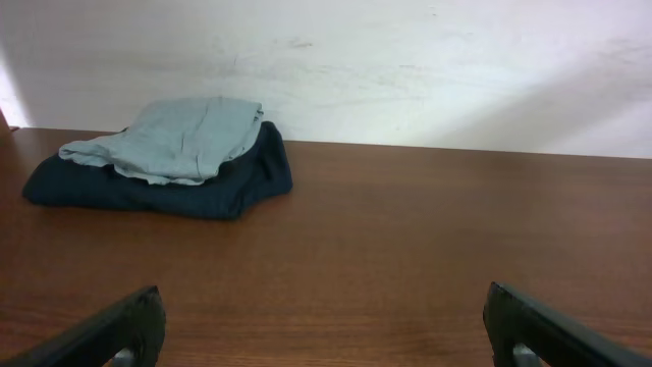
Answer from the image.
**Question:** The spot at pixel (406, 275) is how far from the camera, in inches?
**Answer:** 13.4in or so.

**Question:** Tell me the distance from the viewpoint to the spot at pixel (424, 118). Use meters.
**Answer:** Close to 0.607m.

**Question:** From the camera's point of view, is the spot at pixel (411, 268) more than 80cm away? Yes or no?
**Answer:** No

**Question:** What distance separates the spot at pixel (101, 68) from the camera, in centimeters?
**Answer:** Roughly 56.7cm from the viewpoint.

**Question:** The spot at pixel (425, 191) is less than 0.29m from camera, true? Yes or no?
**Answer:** No

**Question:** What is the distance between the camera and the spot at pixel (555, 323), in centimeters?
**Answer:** I'd estimate 6.8cm.

